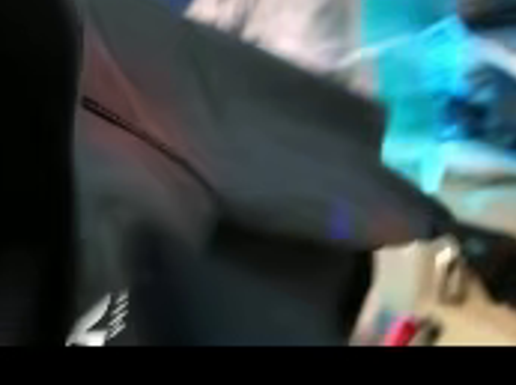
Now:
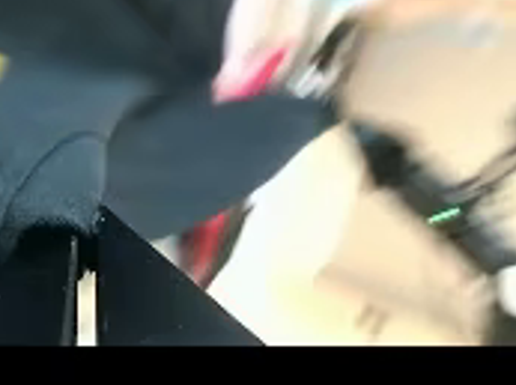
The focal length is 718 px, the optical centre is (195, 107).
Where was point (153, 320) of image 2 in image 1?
on the gripper
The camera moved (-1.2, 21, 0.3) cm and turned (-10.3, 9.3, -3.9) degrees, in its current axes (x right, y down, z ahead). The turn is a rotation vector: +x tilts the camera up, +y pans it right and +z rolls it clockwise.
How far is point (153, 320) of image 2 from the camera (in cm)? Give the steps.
Match in image 1: it moves with the camera, so can't triangulate
Estimated depth ≈ 10.7 cm
